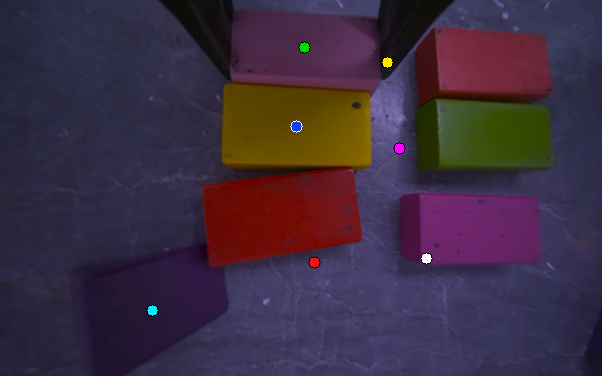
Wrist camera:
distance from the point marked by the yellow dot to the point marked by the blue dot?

Around 4.3 cm

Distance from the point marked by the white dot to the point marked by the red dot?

Around 4.7 cm

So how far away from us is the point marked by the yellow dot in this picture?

Around 8.3 cm

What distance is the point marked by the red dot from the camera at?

Around 9.7 cm

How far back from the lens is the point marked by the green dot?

Around 8.4 cm

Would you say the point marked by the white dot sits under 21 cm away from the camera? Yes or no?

Yes

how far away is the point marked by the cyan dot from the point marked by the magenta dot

Around 11.7 cm

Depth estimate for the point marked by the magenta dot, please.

Around 10.4 cm

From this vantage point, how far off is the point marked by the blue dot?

Around 8.4 cm

